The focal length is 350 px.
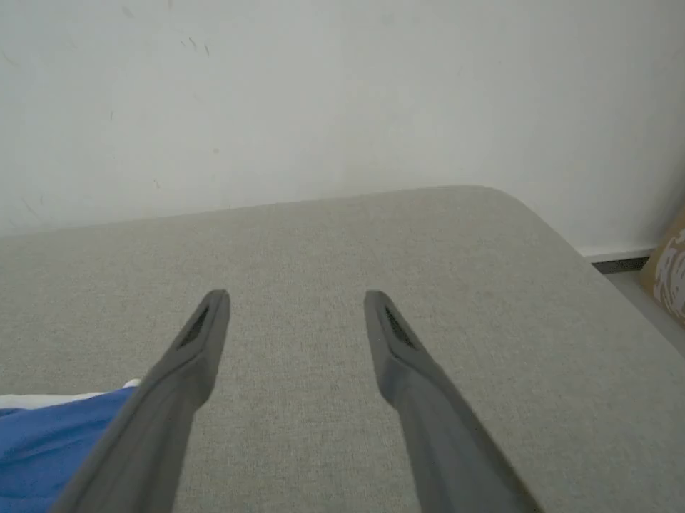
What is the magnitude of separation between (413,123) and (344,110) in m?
0.122

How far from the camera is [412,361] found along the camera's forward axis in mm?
83

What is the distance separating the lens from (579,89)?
24.71 inches

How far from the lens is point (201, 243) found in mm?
450

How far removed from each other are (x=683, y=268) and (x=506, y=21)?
654mm

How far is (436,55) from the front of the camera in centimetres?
54.9

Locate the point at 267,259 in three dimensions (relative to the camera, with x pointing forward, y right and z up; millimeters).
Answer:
(419, -92, -4)

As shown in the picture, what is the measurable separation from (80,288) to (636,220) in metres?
1.086

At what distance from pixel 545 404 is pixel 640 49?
635mm

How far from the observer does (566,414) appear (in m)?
0.286

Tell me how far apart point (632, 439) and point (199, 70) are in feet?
2.074

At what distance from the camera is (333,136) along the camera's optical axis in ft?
1.980

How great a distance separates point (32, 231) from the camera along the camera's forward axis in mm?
620

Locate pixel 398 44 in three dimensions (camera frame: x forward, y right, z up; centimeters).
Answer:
(52.9, 8.2, 31.5)

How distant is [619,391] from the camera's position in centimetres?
30.0

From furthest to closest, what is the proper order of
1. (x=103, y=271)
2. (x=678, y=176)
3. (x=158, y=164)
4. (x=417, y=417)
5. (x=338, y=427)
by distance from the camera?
1. (x=678, y=176)
2. (x=158, y=164)
3. (x=103, y=271)
4. (x=338, y=427)
5. (x=417, y=417)

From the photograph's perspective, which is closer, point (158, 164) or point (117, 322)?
point (117, 322)

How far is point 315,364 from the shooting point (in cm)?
30.4

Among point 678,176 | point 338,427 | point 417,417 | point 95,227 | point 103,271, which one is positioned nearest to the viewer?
point 417,417

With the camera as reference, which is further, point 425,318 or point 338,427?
point 425,318

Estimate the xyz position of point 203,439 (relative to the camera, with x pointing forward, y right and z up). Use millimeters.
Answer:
(254, -105, -139)

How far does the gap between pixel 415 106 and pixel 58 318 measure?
0.586 metres

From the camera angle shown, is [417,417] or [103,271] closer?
[417,417]
